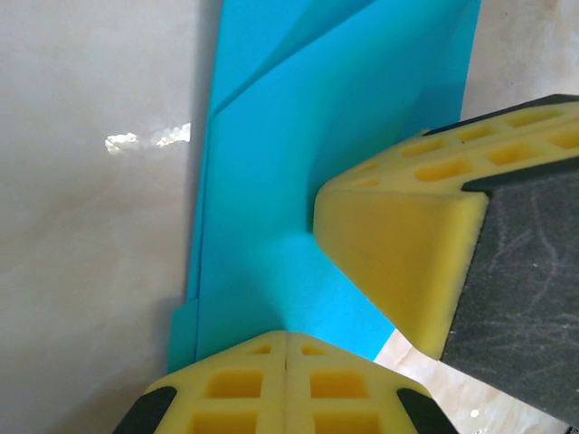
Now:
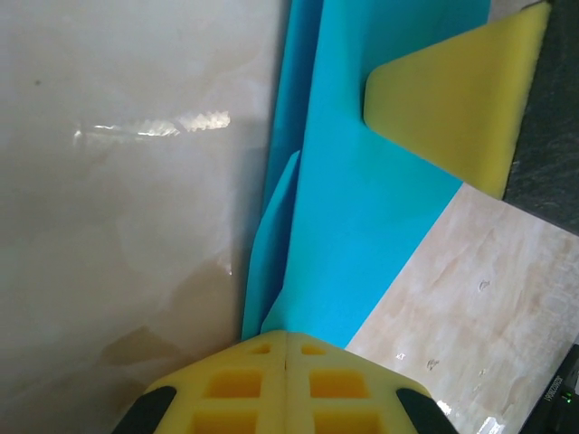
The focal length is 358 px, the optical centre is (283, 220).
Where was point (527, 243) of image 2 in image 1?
hidden
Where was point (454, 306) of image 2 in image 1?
[433, 378]
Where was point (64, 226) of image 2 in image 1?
out of view
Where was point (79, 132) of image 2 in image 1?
out of view
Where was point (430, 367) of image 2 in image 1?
out of view
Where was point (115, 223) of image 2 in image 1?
out of view
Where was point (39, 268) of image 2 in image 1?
out of view
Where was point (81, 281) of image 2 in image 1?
out of view
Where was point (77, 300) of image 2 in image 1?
out of view
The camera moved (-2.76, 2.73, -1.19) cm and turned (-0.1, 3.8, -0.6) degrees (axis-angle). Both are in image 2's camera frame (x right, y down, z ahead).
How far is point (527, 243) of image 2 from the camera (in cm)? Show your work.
In image 1: hidden, so can't triangulate
Estimated depth ≈ 22.2 cm
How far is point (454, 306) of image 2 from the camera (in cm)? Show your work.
In image 1: (433, 378)
Lens distortion: small
With the camera's turn undone = (433, 378) rotated by (0.1, -3.8, 0.6) degrees = (404, 375)
Shift in y = 375 - 306 = 69 px
Pixels from centre = 375 - 220 = 155 px
Depth = (focal length × move down - pixels from centre × move ahead) / shift = (358 × 2.73 - 155 × (-1.19)) / 69 = (977.34 - (-184.45)) / 69 = 1161.79 / 69 = 16.8 cm
